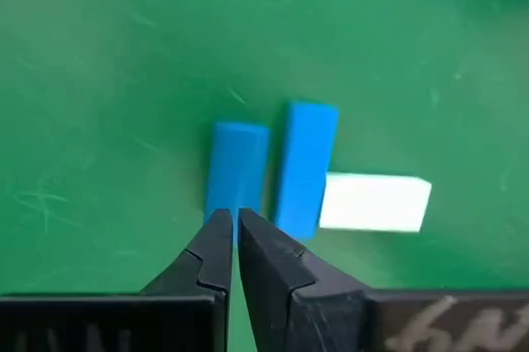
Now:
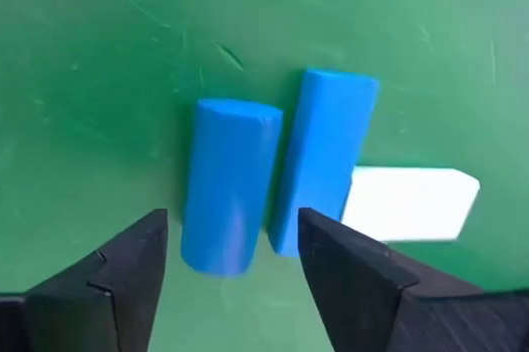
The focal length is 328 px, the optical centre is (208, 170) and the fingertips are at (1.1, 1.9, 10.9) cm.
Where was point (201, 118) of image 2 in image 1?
[218, 135]
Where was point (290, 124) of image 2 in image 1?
[281, 138]
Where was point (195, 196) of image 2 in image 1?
[213, 183]
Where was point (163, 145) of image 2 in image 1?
[192, 152]
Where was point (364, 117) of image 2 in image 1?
[331, 131]
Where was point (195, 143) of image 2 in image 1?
[213, 148]
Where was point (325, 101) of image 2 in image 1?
[301, 124]
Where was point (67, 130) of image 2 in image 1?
[130, 143]
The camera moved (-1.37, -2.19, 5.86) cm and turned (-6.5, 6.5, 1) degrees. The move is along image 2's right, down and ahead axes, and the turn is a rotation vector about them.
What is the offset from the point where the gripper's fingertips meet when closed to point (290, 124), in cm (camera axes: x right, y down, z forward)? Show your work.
In image 1: (281, 138)
Lens distortion: small
With the camera's turn undone = (281, 138) rotated by (6.5, -6.5, -1) degrees = (243, 100)
Parallax in x = 243 - 290 = -47 px
Pixels from centre = 243 - 208 = 35 px
Depth = (focal length · move right - pixels from centre · move ahead) / parallax = (328 · (-1.37) - 35 · 5.86) / (-47) = (-449.36 - 205.1) / (-47) = -654.46 / (-47) = 13.9 cm
Right of the camera = (x - centre x) · depth / focal length = (290 - 208) · 13.9 / 328 = 3.5 cm
Down from the camera = (y - centre y) · depth / focal length = (124 - 170) · 13.9 / 328 = -1.9 cm
Offset = (right, down, depth) - fingertips = (3.5, -1.9, 13.9) - (1.1, 1.9, 10.9) = (2.4, -3.8, 3.0) cm
Between the fingers? no
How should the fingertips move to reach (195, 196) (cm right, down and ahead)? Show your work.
In image 1: (213, 183)
Lens distortion: small
With the camera's turn undone = (213, 183) rotated by (6.5, -6.5, -1) degrees = (176, 146)
Parallax in y = 146 - 196 = -50 px
Pixels from centre = 146 - 170 = -24 px
Depth = (focal length · move down - pixels from centre · move ahead) / parallax = (328 · (-2.19) - (-24) · 5.86) / (-50) = (-718.32 - (-140.64)) / (-50) = -577.68 / (-50) = 11.6 cm
Right of the camera = (x - centre x) · depth / focal length = (195 - 208) · 11.6 / 328 = -0.5 cm
Down from the camera = (y - centre y) · depth / focal length = (196 - 170) · 11.6 / 328 = 0.9 cm
Offset = (right, down, depth) - fingertips = (-0.5, 0.9, 11.6) - (1.1, 1.9, 10.9) = (-1.6, -1.0, 0.7) cm
Between the fingers? maybe
